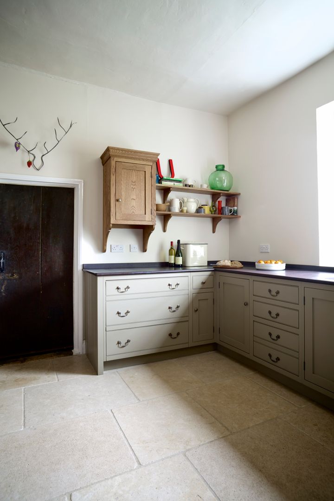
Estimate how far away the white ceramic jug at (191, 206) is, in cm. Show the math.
Opposite edges: (191, 198), (191, 213)
Actual span ≈ 17.9 cm
Span in pixels = 213 - 198 = 15 px
Focal length ≈ 290 px
Depth = focal length × actual span / span in pixels = 290 × 17.9 / 15 = 346.1 cm
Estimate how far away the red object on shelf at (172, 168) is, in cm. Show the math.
Opposite edges: (170, 158), (172, 178)
Actual span ≈ 23.4 cm
Span in pixels = √((172 - 170)² + (178 - 158)²) = 20 px
Depth = focal length × actual span / span in pixels = 290 × 23.4 / 20 = 339.3 cm
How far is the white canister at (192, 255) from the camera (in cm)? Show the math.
Opposite edges: (182, 255), (207, 255)
Actual span ≈ 28.6 cm
Span in pixels = 207 - 182 = 25 px
Depth = focal length × actual span / span in pixels = 290 × 28.6 / 25 = 331.8 cm
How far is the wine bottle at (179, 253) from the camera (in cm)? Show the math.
Opposite edges: (178, 239), (178, 267)
Actual span ≈ 31.2 cm
Span in pixels = 267 - 239 = 28 px
Depth = focal length × actual span / span in pixels = 290 × 31.2 / 28 = 323.1 cm
